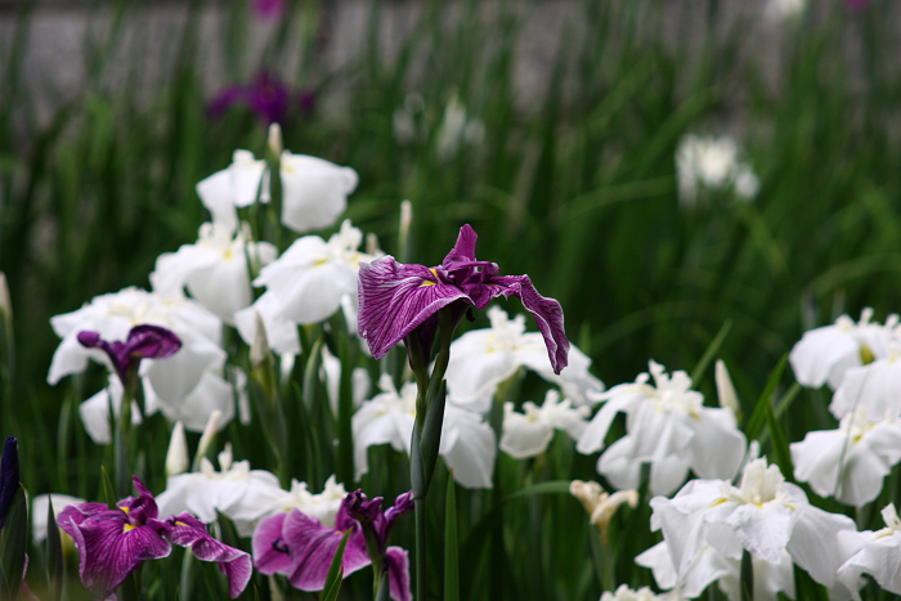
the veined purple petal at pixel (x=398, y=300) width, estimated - 6cm
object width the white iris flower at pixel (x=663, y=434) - 13cm
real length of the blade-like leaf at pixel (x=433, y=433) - 7cm
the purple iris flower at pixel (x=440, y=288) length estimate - 13cm
